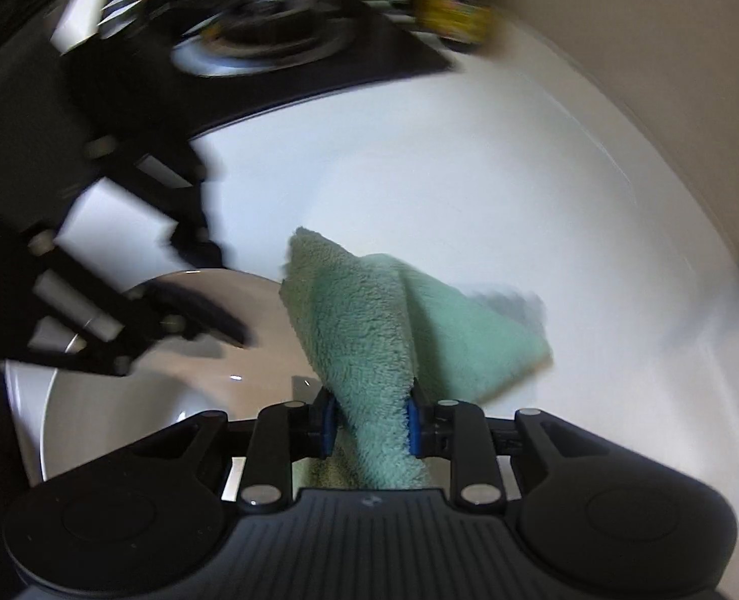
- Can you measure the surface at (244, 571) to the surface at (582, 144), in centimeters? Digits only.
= 44.7
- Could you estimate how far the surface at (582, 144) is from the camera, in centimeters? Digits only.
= 34.1
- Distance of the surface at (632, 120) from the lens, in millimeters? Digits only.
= 294
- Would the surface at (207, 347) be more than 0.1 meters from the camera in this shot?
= yes
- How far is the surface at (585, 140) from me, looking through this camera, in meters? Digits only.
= 0.345
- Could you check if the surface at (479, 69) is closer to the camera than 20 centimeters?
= no
